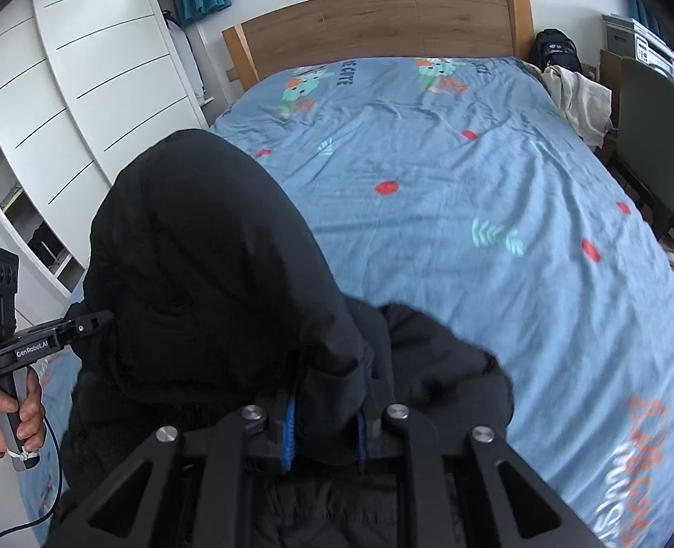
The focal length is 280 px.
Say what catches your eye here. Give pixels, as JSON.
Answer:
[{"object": "black bag", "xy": [554, 48]}, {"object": "wooden headboard", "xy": [374, 25]}, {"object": "chair", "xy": [650, 126]}]

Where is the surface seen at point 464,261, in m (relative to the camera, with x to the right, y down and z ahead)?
(0.165, -0.017, 0.340)

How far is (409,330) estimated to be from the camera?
0.226 m

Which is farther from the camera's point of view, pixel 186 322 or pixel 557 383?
pixel 557 383

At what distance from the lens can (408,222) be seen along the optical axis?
0.407 meters

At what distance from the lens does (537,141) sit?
0.518 meters

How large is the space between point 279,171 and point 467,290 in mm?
483

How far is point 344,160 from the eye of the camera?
57.8 centimetres

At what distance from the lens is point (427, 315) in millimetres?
242

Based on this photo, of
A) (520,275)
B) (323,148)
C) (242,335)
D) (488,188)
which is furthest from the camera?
(323,148)

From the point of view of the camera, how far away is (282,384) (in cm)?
8.6

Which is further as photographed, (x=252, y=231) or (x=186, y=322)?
(x=186, y=322)

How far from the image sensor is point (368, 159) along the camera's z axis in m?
0.560

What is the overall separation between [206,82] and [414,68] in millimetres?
1296

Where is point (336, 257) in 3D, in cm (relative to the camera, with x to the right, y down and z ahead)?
(-0.1, -2.2, 39.3)

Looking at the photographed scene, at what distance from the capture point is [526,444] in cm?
18.2

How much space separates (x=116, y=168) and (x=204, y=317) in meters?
1.295
